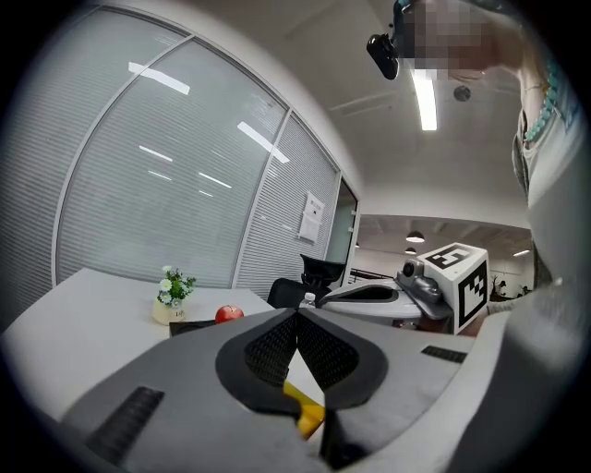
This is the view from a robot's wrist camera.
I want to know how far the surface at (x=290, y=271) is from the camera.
about 129.7 cm
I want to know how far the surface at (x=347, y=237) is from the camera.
about 242.1 cm
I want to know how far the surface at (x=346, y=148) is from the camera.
about 195.8 cm
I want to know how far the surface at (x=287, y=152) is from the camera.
about 114.2 cm
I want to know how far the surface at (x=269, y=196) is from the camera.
about 105.1 cm
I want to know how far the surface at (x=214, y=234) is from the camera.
about 78.8 cm
